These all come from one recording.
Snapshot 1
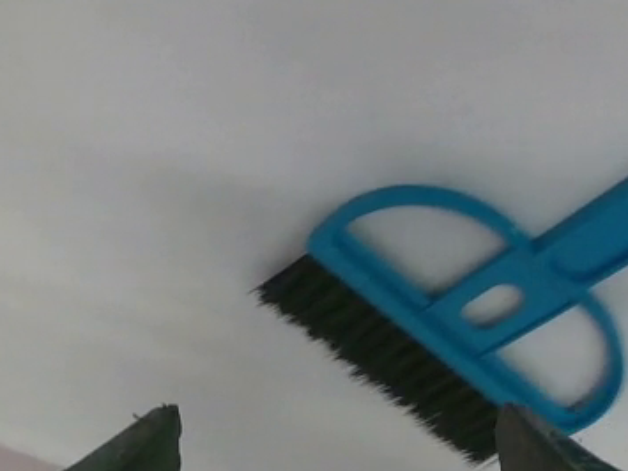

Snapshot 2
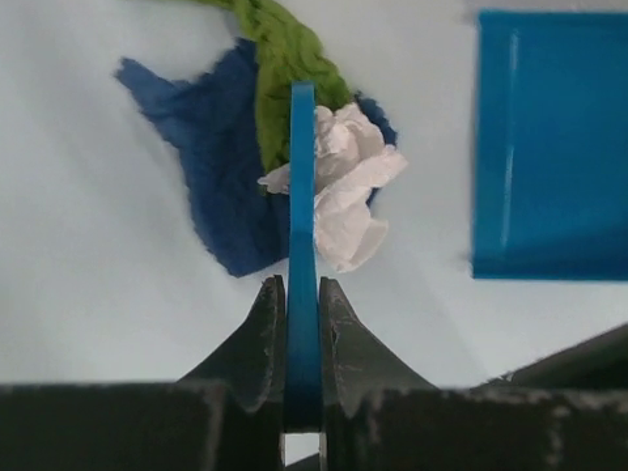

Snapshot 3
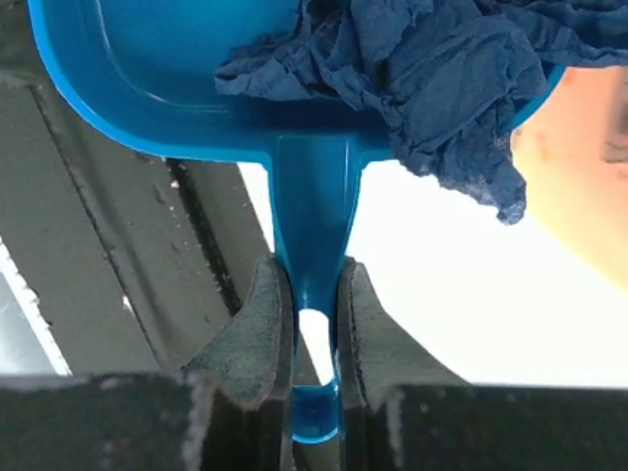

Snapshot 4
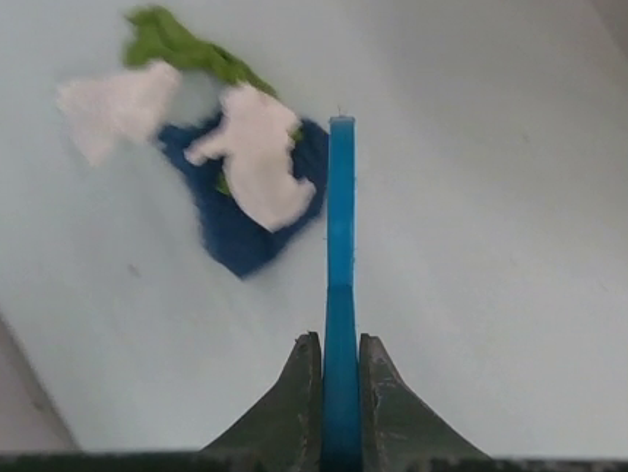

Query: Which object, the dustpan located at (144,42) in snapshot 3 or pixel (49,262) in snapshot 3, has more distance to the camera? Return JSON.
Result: {"answer": "pixel (49,262) in snapshot 3"}
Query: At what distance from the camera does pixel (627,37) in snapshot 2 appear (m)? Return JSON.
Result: {"answer_m": 0.23}
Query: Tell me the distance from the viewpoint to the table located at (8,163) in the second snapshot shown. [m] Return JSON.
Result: {"answer_m": 0.26}
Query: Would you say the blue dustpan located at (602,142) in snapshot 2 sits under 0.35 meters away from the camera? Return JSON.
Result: {"answer": true}
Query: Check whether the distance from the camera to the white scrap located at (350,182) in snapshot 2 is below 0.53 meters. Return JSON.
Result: {"answer": true}
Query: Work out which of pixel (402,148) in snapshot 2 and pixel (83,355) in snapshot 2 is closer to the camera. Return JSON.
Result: {"answer": "pixel (402,148) in snapshot 2"}
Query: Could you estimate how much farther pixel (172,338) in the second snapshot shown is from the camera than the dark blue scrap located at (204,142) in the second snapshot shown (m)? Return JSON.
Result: {"answer_m": 0.04}
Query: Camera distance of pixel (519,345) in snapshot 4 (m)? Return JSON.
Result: {"answer_m": 0.33}
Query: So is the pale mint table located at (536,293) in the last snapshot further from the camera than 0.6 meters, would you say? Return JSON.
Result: {"answer": false}
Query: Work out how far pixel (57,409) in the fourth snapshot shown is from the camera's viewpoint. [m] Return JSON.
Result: {"answer_m": 0.40}
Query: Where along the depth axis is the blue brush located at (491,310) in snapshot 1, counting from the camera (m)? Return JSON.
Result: {"answer_m": 0.23}
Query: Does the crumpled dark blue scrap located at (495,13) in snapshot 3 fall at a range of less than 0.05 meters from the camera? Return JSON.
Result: {"answer": false}
